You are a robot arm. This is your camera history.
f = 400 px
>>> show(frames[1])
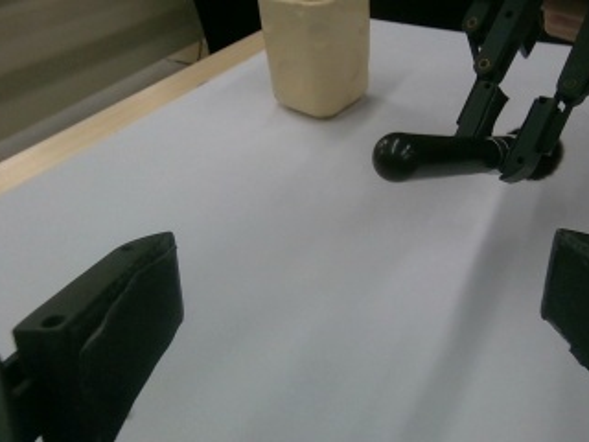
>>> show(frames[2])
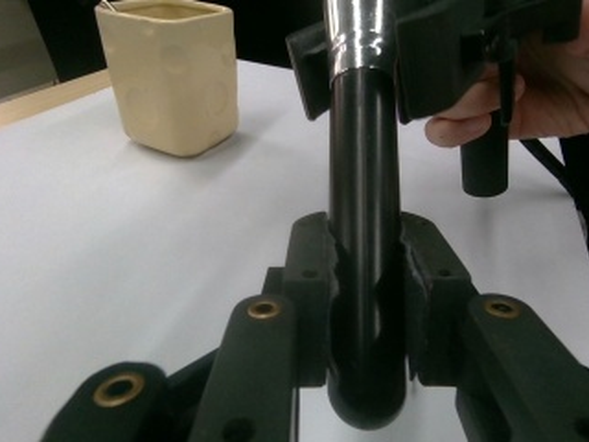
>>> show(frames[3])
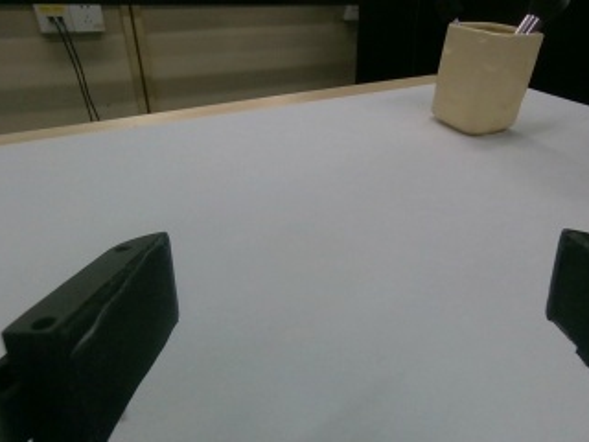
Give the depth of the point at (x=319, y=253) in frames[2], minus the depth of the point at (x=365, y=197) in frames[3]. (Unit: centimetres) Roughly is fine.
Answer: -24 cm.
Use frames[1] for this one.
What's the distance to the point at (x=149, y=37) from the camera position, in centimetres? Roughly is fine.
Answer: Around 155 cm.
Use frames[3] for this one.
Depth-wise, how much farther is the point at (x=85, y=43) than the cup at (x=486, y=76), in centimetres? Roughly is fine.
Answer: Around 86 cm.
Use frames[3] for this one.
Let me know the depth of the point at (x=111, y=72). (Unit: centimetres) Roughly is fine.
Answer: Around 135 cm.
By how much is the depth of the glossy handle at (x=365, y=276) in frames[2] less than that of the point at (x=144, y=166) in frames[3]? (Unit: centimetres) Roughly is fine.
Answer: 27 cm.
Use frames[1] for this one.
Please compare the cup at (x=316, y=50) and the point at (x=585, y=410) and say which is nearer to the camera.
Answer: The point at (x=585, y=410).
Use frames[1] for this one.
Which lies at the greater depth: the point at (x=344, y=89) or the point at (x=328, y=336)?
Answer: The point at (x=344, y=89).
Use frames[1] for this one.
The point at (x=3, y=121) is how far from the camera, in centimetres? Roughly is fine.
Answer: Around 130 cm.
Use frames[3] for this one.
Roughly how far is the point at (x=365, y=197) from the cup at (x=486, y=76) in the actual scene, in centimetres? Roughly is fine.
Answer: Around 21 cm.
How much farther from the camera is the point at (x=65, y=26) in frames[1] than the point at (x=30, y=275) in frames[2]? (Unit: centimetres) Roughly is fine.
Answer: 109 cm.
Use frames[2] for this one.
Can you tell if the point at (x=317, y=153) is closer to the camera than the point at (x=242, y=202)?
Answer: No.
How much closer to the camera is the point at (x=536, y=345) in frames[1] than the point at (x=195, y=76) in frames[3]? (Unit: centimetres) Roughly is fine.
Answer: 131 cm.
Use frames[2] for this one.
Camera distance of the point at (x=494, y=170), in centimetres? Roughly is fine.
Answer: Around 23 cm.
